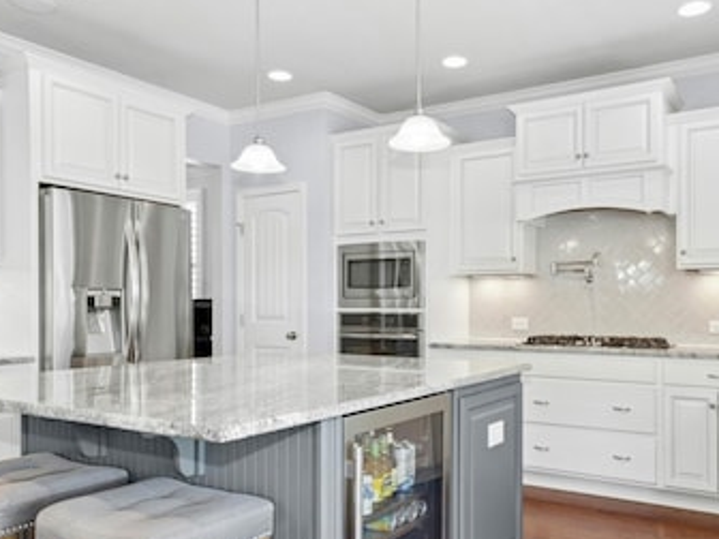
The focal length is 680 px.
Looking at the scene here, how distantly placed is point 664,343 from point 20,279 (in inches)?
145

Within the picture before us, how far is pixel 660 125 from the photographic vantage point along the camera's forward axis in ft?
12.7

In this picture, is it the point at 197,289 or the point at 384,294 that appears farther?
the point at 197,289

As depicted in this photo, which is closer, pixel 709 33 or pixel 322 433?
pixel 322 433

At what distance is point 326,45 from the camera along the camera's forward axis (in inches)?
165

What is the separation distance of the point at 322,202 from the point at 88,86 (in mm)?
1735

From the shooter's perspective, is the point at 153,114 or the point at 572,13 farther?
the point at 153,114

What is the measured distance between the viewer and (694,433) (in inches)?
140

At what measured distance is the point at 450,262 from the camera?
15.5 ft

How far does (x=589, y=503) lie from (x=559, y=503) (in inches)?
6.9

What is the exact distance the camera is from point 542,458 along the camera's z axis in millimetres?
4065

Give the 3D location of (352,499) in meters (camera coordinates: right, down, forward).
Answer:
(-0.02, 0.62, 1.79)

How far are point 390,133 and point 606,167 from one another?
5.03ft

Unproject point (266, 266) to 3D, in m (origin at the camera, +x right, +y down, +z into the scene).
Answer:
(-0.70, -0.01, 5.32)

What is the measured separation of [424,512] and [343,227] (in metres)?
3.07

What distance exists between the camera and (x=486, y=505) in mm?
2452

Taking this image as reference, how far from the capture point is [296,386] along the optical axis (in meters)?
2.03

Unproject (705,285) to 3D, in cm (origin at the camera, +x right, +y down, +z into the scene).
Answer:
(218, 10, 410)

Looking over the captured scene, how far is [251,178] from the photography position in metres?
5.51

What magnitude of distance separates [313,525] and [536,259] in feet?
11.2

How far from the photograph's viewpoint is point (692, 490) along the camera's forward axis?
3.56 metres

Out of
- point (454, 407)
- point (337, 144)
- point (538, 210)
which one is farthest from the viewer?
point (337, 144)

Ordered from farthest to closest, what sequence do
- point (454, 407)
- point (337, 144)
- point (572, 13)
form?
point (337, 144) > point (572, 13) > point (454, 407)
